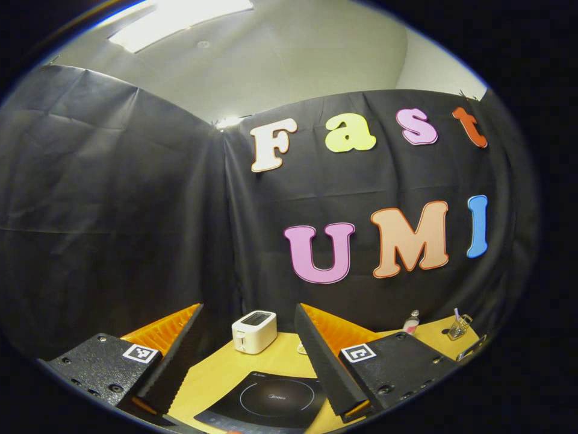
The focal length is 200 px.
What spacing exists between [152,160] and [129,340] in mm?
840

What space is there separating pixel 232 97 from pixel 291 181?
44.75 inches

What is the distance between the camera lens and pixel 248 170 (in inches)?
43.75

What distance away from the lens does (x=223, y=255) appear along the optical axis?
3.067 feet

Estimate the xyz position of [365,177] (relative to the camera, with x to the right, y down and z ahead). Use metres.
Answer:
(0.366, -0.205, 0.838)

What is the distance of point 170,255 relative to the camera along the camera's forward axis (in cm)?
63.5

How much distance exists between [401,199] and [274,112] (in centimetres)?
99.4

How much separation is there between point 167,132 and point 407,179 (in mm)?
1187

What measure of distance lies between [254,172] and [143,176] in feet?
2.094

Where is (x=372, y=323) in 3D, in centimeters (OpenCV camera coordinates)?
(43.9, 57.2, 74.2)

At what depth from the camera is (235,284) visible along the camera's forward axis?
0.968 meters

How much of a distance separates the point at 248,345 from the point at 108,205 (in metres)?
0.793

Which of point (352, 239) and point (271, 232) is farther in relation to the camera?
point (271, 232)

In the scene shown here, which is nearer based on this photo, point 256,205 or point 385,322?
point 385,322

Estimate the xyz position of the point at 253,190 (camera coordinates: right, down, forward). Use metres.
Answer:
(-0.197, -0.170, 1.071)

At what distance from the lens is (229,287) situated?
2.996ft

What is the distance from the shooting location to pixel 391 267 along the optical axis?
2.359 feet

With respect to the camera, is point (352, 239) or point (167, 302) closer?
point (167, 302)

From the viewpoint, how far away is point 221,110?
1.460 metres

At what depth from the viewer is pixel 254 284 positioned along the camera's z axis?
3.209 ft

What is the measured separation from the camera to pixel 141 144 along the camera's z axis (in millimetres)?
588
